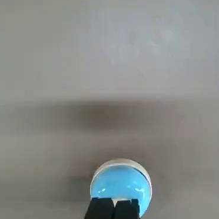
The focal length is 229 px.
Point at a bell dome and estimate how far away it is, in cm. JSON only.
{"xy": [121, 184], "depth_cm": 20.6}
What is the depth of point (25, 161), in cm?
23.0
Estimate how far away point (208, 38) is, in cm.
20.2
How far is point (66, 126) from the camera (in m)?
0.221
